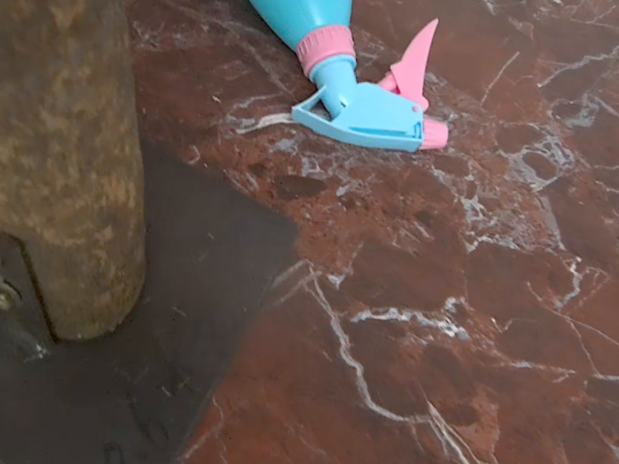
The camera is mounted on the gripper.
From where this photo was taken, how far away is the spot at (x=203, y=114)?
304 mm
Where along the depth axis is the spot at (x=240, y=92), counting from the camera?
316 mm
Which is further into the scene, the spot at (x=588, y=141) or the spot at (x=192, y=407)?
the spot at (x=588, y=141)
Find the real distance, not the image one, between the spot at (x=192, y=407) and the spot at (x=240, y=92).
164 mm
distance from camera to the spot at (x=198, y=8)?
343 mm
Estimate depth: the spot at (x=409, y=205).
302 mm
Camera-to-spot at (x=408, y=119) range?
309 mm
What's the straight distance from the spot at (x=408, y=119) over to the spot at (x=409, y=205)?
44 mm
